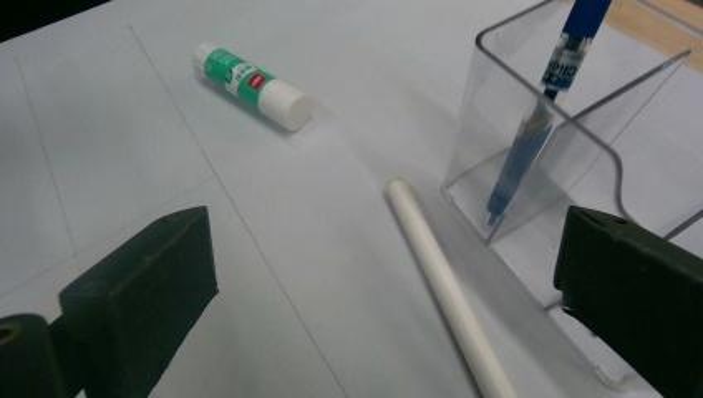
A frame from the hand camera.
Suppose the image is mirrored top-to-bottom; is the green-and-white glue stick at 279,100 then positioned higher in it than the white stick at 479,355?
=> no
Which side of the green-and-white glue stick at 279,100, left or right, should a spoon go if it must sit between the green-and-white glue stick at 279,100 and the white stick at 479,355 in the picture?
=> right
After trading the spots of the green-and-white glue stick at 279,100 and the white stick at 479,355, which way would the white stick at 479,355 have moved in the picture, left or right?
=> left
